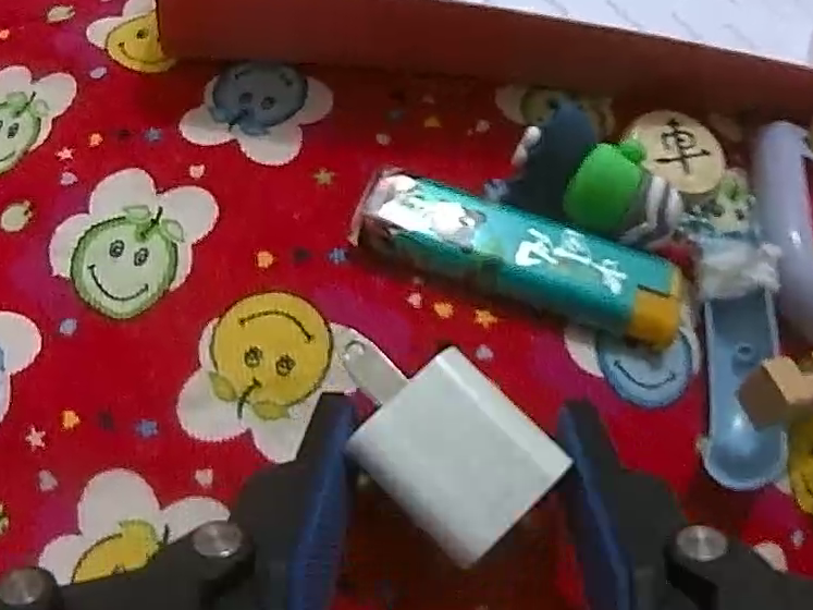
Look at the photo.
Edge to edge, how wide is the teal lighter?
Maybe 21 mm.
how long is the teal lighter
Looks like 80 mm.
